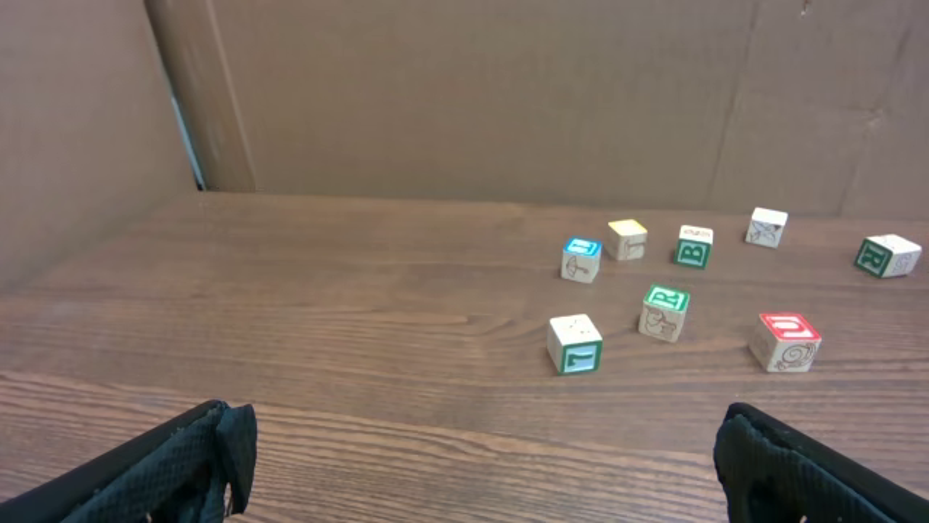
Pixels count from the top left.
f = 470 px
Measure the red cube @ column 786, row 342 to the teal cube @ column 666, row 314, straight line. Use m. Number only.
0.079
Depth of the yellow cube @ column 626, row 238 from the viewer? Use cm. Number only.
47.3
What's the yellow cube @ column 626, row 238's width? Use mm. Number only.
35
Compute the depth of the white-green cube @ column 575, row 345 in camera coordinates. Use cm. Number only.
33.3
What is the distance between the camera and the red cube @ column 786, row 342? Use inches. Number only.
12.8
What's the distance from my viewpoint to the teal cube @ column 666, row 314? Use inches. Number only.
14.3
